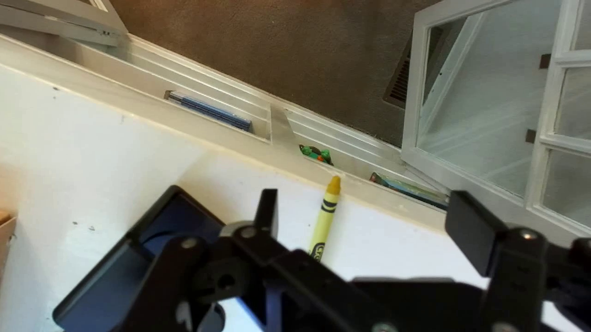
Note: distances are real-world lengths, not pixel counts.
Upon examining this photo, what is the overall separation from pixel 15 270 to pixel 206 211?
119mm

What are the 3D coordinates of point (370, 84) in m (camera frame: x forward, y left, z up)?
(1.242, -0.264, 0.304)

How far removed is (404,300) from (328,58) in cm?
119.7

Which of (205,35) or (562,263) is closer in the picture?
(562,263)

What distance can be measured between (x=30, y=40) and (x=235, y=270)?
0.843 meters

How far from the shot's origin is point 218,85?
114.4 centimetres

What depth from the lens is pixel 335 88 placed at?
123.8 cm

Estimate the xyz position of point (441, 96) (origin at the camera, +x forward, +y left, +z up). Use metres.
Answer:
(1.196, -0.507, 0.250)

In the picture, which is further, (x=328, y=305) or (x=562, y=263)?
(x=562, y=263)

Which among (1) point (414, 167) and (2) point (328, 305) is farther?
(1) point (414, 167)

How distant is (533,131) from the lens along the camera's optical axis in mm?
652

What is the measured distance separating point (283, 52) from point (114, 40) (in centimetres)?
52.7

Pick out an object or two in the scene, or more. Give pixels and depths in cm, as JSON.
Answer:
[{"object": "yellow crayon", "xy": [325, 216], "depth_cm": 20.3}, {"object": "bench", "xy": [87, 133], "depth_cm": 18.1}]

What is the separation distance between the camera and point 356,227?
0.209 m

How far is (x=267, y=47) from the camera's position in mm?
1182

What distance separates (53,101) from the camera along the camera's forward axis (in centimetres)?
17.5

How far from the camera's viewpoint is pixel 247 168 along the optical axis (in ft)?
0.634

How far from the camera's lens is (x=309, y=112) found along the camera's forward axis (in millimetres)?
1225
